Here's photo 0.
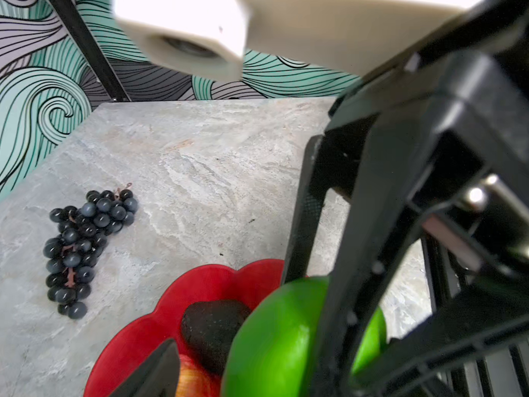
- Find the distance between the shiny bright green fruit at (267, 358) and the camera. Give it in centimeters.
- 7.2 cm.
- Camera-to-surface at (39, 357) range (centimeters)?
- 30.3 cm.
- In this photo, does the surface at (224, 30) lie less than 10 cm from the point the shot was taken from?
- Yes.
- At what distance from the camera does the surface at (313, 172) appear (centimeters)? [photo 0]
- 11.0 cm.
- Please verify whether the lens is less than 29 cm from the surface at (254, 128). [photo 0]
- No.
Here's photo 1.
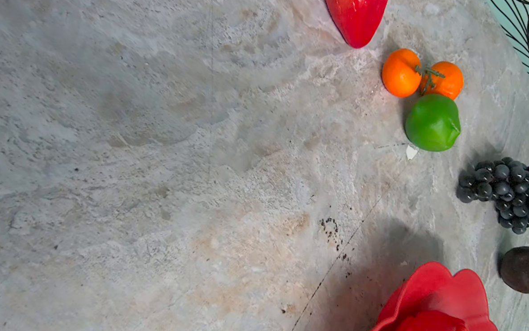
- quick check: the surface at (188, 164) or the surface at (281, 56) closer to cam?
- The surface at (188, 164).
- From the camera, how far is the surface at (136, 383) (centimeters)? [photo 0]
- 7.2 cm.
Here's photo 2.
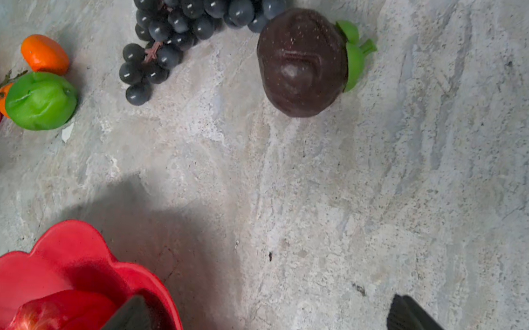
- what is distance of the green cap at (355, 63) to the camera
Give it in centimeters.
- 17.5 cm.
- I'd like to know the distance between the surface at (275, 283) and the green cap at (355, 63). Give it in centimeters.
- 14.0 cm.
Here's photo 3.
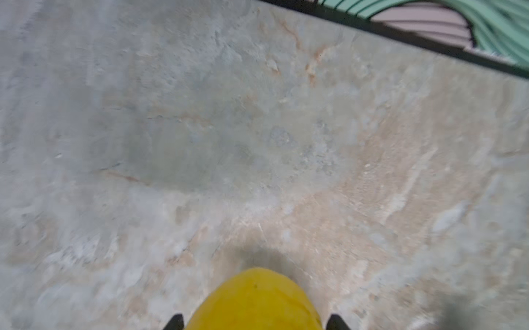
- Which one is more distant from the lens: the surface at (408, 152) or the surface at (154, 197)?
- The surface at (408, 152).
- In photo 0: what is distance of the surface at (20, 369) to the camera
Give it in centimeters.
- 29.8 cm.
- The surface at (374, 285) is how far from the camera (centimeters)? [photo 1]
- 26.7 cm.
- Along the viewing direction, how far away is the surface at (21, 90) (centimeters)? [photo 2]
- 29.2 cm.
